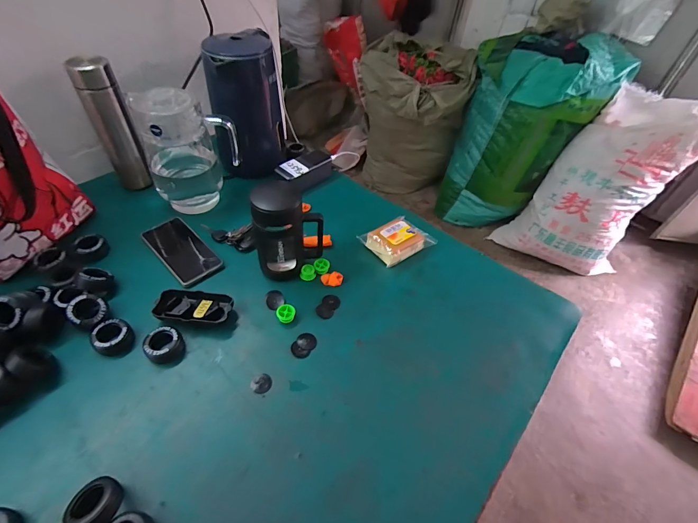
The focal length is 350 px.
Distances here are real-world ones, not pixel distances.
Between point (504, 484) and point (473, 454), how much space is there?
779 millimetres

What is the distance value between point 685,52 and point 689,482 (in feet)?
5.353

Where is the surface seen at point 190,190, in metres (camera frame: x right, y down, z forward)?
(-0.342, -0.152, 0.747)

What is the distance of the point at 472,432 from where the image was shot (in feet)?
1.471

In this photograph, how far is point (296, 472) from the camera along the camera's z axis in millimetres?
416

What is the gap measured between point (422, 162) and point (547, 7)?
805 millimetres

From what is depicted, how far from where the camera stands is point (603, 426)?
3.844 ft

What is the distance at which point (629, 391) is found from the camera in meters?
1.271

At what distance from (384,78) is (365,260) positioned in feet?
4.151

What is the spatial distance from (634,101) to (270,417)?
1.570m

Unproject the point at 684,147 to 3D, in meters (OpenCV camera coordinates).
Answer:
(1.167, -0.395, 1.204)

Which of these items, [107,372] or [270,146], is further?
[270,146]

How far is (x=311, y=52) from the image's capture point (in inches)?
93.63

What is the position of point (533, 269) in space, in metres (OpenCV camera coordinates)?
(0.857, 0.036, 1.609)

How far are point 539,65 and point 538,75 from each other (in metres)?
0.041

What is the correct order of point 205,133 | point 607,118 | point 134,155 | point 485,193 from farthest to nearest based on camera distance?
point 485,193 > point 607,118 > point 134,155 > point 205,133

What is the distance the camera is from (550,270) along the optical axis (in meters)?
1.621

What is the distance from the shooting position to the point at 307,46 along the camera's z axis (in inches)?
92.76

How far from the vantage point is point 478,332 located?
53.7cm

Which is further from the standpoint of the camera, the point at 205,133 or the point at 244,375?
the point at 205,133

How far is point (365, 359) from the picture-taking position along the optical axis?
1.695 feet

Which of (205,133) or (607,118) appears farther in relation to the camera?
(607,118)

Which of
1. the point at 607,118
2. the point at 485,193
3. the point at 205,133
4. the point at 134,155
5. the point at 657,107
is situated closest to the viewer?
the point at 205,133
